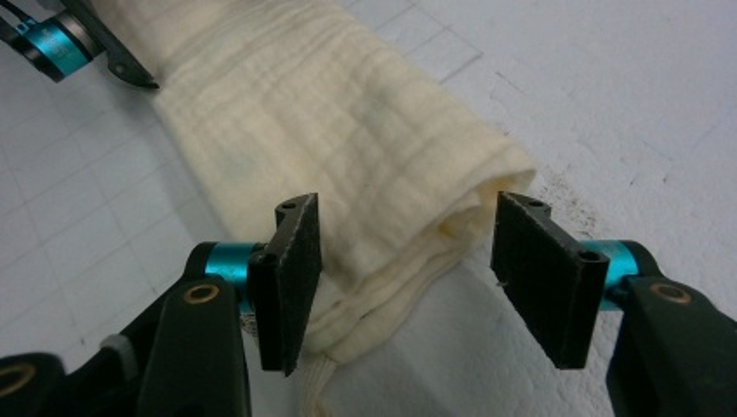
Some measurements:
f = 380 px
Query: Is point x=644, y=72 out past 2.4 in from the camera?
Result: Yes
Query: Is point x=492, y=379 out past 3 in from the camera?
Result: Yes
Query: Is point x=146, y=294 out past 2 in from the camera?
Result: Yes
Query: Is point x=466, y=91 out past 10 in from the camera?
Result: No
